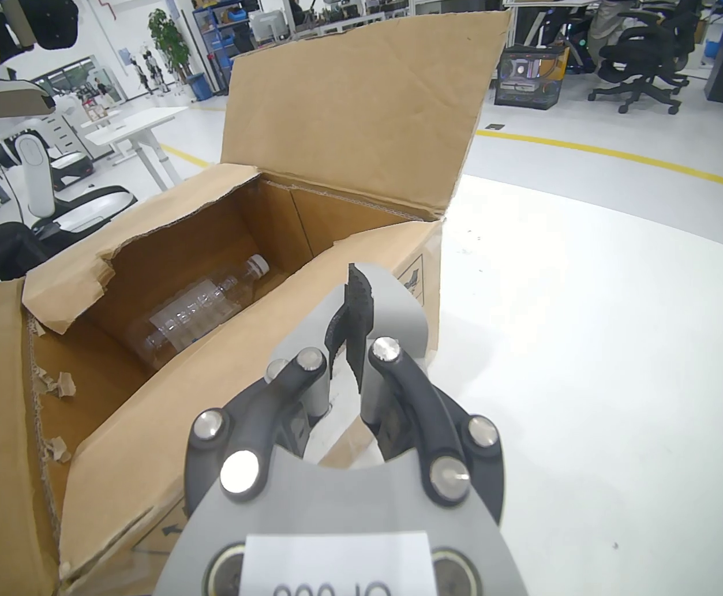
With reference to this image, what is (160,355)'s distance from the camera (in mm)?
313

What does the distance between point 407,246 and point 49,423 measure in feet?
0.72

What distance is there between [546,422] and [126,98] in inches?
259.90

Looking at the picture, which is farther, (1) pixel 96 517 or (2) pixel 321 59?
(2) pixel 321 59

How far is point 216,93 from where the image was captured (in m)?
4.18

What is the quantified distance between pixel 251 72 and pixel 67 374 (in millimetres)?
323

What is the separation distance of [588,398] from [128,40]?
671.7cm

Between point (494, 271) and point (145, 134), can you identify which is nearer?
point (494, 271)

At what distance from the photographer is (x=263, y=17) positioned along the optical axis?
11.239 ft

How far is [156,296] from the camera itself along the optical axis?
1.031 feet

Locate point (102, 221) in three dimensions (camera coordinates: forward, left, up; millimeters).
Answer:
(1602, 1628, 472)

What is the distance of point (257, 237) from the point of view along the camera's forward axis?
0.36 m

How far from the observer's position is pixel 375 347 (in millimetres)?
86

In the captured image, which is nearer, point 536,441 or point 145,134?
point 536,441

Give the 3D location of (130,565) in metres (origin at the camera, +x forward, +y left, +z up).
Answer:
(0.093, 0.086, -0.100)

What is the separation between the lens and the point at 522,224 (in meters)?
0.39

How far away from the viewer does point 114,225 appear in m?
0.25
